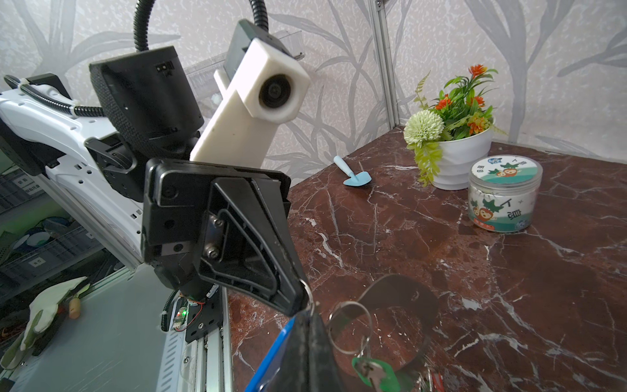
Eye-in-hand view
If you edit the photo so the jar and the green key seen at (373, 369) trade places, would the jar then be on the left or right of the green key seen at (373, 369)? left
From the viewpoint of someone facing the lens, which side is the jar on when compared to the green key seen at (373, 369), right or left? left
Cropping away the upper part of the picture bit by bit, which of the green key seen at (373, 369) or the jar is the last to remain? the green key
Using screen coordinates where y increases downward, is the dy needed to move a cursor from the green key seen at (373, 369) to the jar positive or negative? negative
